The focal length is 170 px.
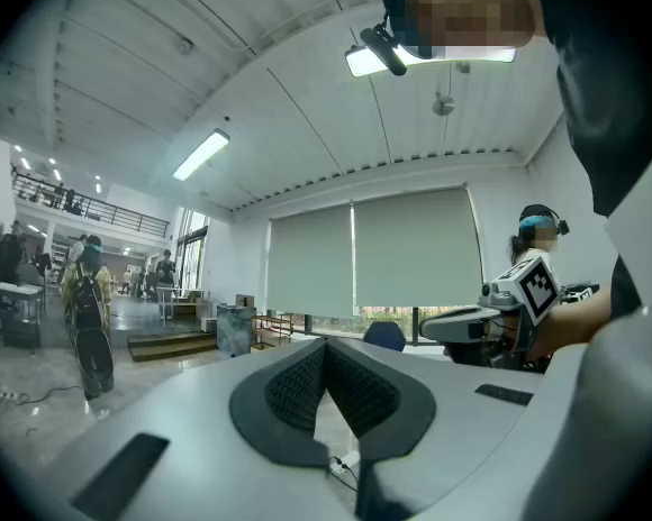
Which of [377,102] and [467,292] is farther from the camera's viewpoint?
[467,292]

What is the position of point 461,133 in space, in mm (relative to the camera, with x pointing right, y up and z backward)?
(1742, 1623, -1513)

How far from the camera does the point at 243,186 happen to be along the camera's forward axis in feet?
9.29

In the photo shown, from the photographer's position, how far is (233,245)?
3.71m

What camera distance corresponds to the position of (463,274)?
196.6 centimetres

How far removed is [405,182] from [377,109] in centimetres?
126.1

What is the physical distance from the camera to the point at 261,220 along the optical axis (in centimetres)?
347.4

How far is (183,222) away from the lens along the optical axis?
15.896ft

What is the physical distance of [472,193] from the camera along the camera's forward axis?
1973 mm

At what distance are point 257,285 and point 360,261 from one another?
200.8 centimetres

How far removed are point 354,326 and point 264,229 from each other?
100.74 inches

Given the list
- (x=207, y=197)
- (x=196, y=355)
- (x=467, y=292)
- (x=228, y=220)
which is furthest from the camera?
(x=228, y=220)

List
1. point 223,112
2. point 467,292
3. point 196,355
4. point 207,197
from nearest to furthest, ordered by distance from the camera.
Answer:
1. point 223,112
2. point 467,292
3. point 196,355
4. point 207,197

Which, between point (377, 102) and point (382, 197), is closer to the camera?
point (377, 102)

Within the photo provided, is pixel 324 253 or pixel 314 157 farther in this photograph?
pixel 324 253

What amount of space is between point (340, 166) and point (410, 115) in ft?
4.18

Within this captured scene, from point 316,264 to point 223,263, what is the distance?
248.5 cm

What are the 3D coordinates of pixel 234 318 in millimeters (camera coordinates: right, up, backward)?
(-1531, -979, -2570)

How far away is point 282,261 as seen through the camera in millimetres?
3257

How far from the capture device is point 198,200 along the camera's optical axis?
2943 mm

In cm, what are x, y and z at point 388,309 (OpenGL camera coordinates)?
(93.2, -73.4, -241.5)

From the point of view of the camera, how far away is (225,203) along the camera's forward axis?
3.40 meters

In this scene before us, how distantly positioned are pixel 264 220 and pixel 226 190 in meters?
0.99
